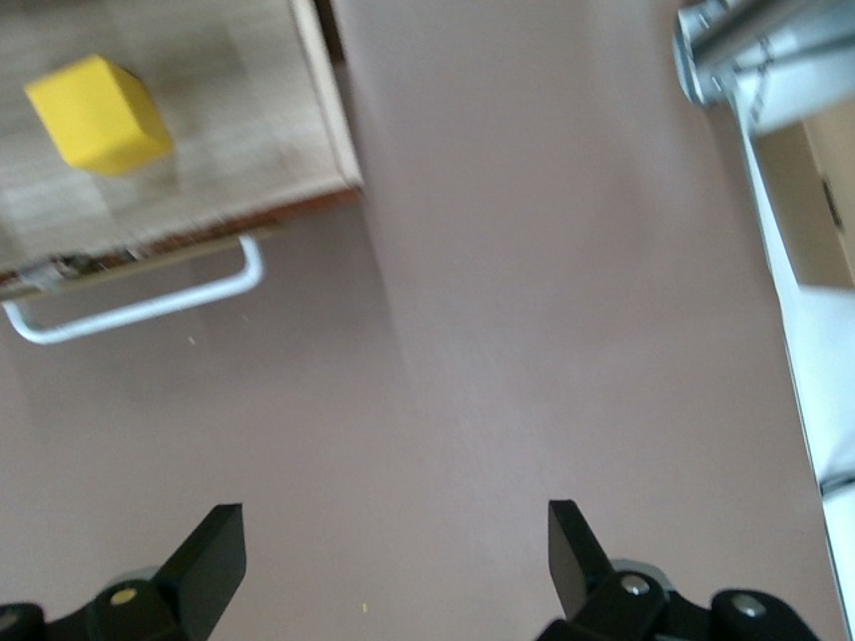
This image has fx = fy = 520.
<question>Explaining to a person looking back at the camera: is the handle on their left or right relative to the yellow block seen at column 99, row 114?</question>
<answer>left</answer>
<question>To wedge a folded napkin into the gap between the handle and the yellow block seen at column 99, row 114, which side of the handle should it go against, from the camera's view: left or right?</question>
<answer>left</answer>
